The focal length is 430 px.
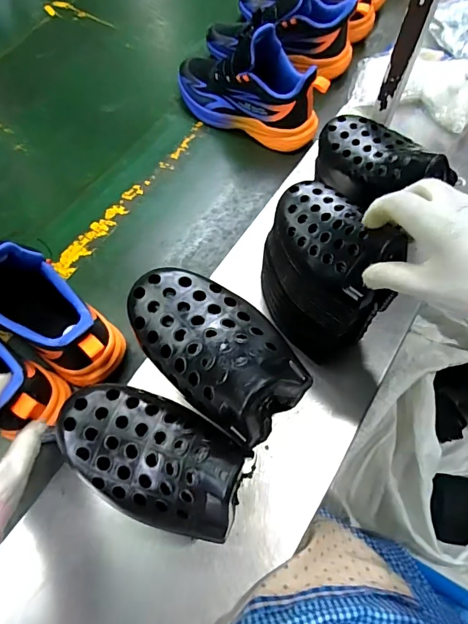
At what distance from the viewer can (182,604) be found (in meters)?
0.387

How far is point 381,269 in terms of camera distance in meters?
0.331

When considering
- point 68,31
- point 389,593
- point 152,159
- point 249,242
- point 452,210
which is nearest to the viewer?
point 452,210

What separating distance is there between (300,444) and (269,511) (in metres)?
0.072

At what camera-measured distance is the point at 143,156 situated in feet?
2.203

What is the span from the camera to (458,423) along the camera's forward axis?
34.09 inches

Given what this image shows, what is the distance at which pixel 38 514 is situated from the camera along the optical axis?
41.5 centimetres

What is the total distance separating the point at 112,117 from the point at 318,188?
458 mm

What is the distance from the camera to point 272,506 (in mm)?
420

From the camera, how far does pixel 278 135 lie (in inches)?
25.51

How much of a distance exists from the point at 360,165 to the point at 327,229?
9.1 centimetres

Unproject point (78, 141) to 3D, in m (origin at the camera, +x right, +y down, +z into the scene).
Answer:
(-0.244, -0.268, 0.671)

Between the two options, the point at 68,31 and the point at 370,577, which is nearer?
the point at 370,577

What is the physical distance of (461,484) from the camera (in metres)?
0.809

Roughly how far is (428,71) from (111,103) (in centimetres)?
52.8

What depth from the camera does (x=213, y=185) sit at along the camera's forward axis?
2.088 feet

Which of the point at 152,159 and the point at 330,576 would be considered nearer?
the point at 330,576

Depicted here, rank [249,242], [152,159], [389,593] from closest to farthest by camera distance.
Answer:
[389,593] < [249,242] < [152,159]

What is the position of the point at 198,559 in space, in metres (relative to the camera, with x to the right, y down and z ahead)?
(-0.033, 0.232, 0.399)

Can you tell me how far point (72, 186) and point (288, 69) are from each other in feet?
1.195

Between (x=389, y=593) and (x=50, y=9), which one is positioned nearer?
(x=389, y=593)

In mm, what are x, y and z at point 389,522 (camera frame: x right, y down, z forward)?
(259, 350, 710)

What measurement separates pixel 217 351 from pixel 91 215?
1.388 feet
